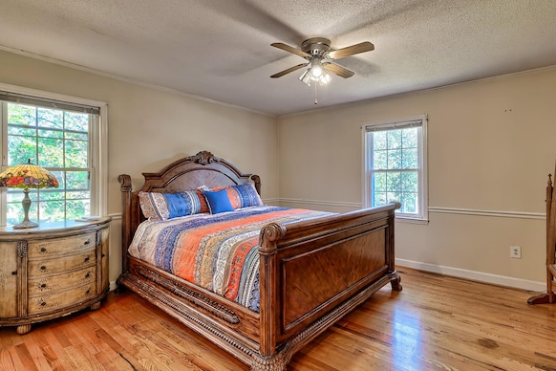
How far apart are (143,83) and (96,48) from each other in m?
0.92

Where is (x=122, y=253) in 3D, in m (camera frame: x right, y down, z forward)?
(-1.75, 0.77, 3.23)

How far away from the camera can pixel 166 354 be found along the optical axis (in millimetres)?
2051

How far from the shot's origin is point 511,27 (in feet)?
7.01

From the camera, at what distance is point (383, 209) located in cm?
299

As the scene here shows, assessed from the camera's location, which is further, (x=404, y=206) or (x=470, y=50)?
(x=404, y=206)

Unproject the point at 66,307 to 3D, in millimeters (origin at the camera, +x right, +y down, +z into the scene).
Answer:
(-1815, 1044, 2469)

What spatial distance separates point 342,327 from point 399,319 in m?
0.54

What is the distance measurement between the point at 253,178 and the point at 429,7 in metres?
3.33

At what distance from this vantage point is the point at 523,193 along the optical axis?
3.13 metres

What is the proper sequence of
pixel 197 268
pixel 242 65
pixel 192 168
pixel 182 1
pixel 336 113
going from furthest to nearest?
pixel 336 113 > pixel 192 168 > pixel 242 65 > pixel 197 268 > pixel 182 1

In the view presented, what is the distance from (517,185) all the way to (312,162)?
2.69 meters

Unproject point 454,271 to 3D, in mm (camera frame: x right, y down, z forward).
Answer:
(2187, 1059, 3544)

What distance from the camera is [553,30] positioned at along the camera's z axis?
2.18 meters

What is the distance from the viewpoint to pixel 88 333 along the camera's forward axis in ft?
7.62

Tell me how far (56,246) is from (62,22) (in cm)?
177

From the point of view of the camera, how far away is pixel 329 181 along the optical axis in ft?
15.2

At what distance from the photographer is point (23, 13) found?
1.99 m

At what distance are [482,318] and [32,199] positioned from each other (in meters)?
4.27

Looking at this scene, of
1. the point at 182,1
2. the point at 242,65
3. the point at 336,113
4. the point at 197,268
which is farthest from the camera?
the point at 336,113

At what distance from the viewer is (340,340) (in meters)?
2.20

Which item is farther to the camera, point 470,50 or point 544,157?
point 544,157
